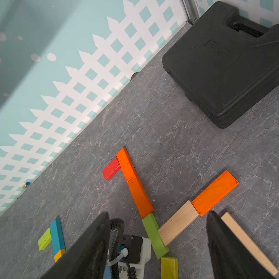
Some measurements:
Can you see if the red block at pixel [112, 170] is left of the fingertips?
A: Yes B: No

A

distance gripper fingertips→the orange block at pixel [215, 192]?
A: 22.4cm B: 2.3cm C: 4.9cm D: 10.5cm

A

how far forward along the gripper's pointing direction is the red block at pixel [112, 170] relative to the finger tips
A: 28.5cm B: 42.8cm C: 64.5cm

A

